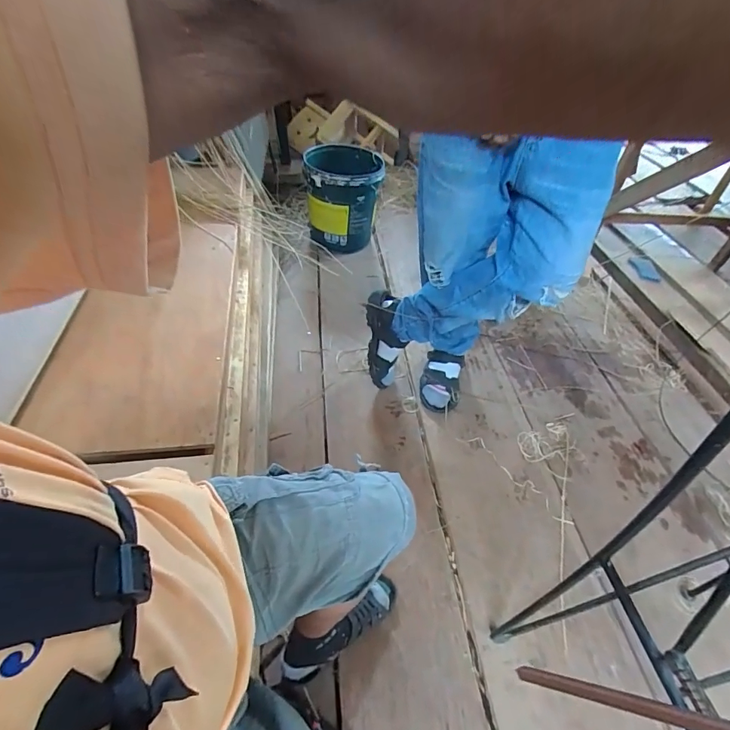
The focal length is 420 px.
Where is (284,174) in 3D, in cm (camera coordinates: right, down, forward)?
(-41.2, -98.2, 222.2)

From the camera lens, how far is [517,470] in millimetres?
1081

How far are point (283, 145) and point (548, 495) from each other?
2.485 metres

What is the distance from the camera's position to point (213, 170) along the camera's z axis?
136.1 cm

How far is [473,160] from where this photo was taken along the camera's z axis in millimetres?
768

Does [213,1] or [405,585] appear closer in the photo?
[213,1]

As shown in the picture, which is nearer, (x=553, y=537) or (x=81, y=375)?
(x=81, y=375)

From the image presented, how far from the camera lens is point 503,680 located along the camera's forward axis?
0.778m

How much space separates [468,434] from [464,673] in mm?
545

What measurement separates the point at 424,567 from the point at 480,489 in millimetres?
244

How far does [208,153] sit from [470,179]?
0.948 m

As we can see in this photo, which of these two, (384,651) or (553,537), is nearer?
(384,651)

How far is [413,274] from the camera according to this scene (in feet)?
5.929

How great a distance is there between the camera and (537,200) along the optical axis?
2.608 ft

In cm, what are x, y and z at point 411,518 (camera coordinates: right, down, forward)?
(6.2, 20.4, 55.7)

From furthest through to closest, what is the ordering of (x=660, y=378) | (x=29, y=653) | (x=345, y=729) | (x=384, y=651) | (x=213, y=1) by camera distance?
(x=660, y=378)
(x=384, y=651)
(x=345, y=729)
(x=29, y=653)
(x=213, y=1)

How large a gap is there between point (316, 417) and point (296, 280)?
677 millimetres

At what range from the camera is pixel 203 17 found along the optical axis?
9.3 centimetres

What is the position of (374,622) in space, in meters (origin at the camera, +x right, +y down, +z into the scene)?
(0.019, 0.494, 0.801)

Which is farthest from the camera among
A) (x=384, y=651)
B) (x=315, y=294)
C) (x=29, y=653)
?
(x=315, y=294)

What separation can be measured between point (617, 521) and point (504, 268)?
681 mm

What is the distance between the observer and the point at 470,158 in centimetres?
76.7

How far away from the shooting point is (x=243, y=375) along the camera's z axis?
95.5 cm
